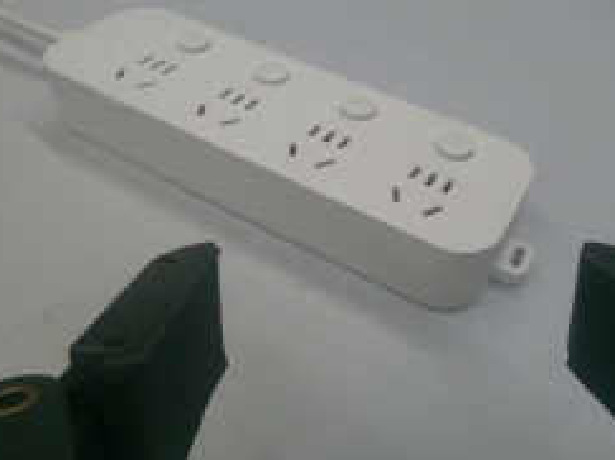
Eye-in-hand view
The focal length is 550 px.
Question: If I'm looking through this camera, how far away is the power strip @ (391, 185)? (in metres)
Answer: 0.189

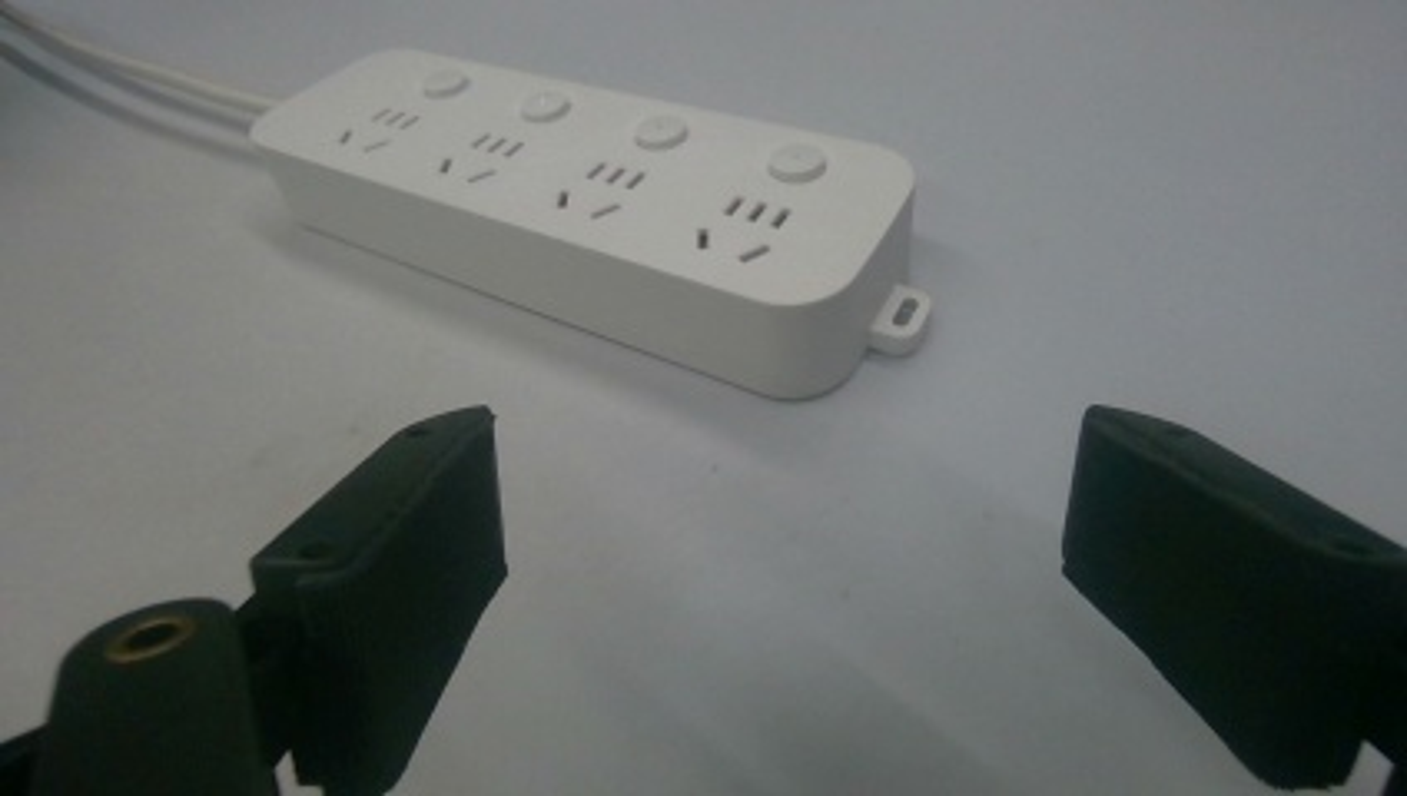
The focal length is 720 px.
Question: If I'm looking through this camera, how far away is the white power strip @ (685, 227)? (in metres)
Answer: 0.172

